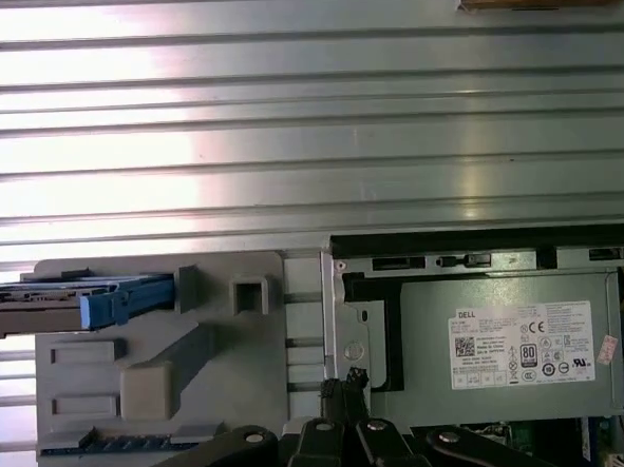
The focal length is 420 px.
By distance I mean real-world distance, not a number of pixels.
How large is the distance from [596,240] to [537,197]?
0.187 metres

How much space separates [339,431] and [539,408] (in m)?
0.157

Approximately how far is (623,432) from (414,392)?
0.274 metres

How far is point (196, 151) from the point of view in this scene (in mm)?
376

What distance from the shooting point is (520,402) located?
216 millimetres

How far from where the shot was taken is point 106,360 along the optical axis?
13.94 inches

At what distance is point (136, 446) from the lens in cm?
34.4

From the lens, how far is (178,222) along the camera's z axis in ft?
1.228

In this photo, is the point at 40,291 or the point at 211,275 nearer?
the point at 40,291

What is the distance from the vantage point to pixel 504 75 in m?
0.381

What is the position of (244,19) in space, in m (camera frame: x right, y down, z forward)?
(-0.061, -0.195, 0.379)

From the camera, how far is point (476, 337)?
0.709ft

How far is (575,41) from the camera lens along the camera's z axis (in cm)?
38.2

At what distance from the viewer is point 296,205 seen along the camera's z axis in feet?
1.233

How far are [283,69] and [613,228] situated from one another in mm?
288

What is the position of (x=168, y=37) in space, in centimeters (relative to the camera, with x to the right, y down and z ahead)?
(-13.0, -17.8, 37.8)

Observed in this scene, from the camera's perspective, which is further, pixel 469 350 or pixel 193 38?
pixel 193 38

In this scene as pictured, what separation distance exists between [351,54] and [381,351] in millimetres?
282

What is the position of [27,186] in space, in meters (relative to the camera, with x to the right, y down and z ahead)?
(-0.255, -0.043, 0.374)

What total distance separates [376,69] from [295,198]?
0.140 meters
